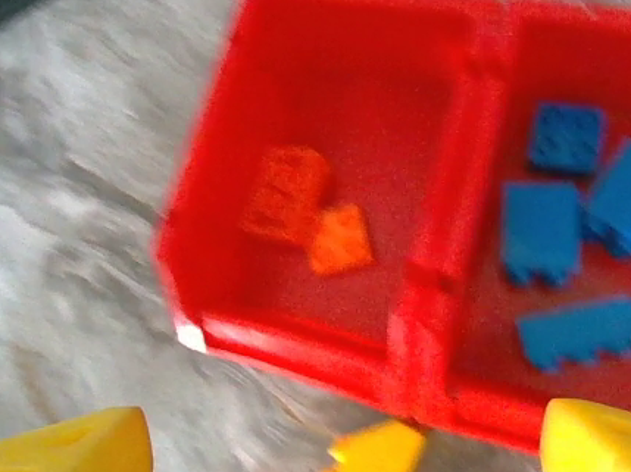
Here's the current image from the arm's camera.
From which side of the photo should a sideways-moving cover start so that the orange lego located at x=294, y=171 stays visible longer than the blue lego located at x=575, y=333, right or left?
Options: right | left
right

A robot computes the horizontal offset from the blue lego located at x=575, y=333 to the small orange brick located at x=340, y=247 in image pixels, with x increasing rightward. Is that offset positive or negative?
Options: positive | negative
negative

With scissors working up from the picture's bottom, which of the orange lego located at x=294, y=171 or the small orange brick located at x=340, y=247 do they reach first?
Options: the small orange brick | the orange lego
the small orange brick

